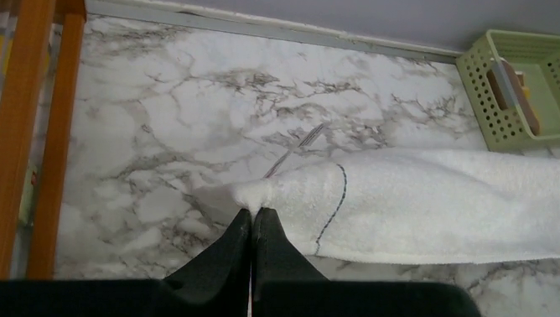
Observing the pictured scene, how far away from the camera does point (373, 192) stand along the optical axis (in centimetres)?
17.2

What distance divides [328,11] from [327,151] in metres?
0.220

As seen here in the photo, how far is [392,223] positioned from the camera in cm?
18.0

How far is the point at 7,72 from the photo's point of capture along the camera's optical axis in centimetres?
24.7

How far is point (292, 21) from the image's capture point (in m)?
0.576

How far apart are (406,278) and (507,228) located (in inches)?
12.80

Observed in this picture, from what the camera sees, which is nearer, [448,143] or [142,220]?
[142,220]

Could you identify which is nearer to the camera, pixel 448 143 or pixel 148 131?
pixel 148 131

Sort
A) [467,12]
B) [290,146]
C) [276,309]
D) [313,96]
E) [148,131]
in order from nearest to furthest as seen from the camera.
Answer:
[276,309]
[148,131]
[290,146]
[313,96]
[467,12]

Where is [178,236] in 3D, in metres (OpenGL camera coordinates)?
(-0.115, -0.089, -0.405)

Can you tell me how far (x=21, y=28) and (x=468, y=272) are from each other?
2.019 feet

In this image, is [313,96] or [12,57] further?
[313,96]

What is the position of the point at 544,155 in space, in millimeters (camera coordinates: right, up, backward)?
(525, 5, -725)

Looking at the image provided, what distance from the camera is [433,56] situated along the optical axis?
0.694 meters

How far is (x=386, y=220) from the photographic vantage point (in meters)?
0.179

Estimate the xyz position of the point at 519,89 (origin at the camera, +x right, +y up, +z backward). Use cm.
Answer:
(42.3, 12.2, -65.0)

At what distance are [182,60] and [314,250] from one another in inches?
15.36

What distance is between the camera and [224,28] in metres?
0.529

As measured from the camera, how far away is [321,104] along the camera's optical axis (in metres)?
0.550

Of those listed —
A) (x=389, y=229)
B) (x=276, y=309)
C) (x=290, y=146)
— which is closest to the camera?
(x=276, y=309)

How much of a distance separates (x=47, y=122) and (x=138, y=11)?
19.6 centimetres

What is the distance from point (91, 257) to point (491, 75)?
67.1 centimetres

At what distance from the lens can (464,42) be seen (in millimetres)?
711
